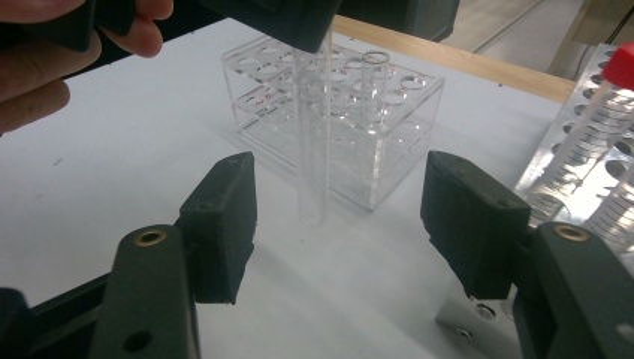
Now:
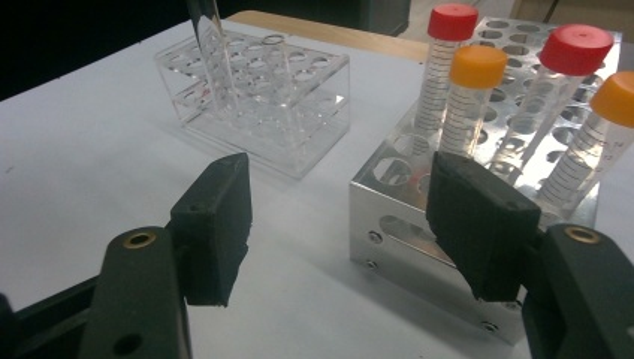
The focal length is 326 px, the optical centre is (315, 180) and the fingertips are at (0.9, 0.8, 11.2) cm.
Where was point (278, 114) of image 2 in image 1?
[359, 137]
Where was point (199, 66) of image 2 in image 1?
[271, 73]
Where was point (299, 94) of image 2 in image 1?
[393, 121]
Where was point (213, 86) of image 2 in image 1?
[291, 97]
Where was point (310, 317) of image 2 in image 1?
out of view
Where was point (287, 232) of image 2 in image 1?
[360, 275]
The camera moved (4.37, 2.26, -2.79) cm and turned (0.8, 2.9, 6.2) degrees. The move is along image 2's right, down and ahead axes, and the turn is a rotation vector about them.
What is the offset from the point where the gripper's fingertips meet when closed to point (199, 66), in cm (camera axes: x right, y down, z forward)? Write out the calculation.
Match in image 1: (271, 73)
Lens distortion: small
With the camera's turn undone = (271, 73) rotated by (-0.8, -2.9, -6.2) degrees = (243, 83)
Disparity in x = 243 - 199 = 44 px
Pixels from centre = 243 - 315 = -72 px
Depth = (focal length * move right - pixels from centre * move ahead) / disparity = (326 * 4.37 - (-72) * (-2.79)) / 44 = (1424.62 - 200.88) / 44 = 1223.74 / 44 = 27.8 cm
Right of the camera: about -10.0 cm
Down from the camera: about -9.8 cm
From the fingertips = (right, down, depth) - fingertips = (-10.0, -9.8, 27.8) - (0.9, 0.8, 11.2) = (-10.9, -10.6, 16.6) cm
Is that point where the fingertips would close? no
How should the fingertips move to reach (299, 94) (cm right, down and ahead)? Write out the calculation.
Match in image 1: (393, 121)
Lens distortion: small
With the camera's turn undone = (393, 121) rotated by (-0.8, -2.9, -6.2) degrees = (369, 119)
Disparity in x = 369 - 299 = 70 px
Pixels from centre = 369 - 315 = 54 px
Depth = (focal length * move right - pixels from centre * move ahead) / disparity = (326 * 4.37 - 54 * (-2.79)) / 70 = (1424.62 - (-150.66)) / 70 = 1575.28 / 70 = 22.5 cm
Right of the camera = (x - centre x) * depth / focal length = (299 - 315) * 22.5 / 326 = -1.1 cm
Down from the camera = (y - centre y) * depth / focal length = (94 - 180) * 22.5 / 326 = -5.9 cm
From the fingertips = (right, down, depth) - fingertips = (-1.1, -5.9, 22.5) - (0.9, 0.8, 11.2) = (-2.0, -6.7, 11.3) cm
Is that point where the fingertips would close? no
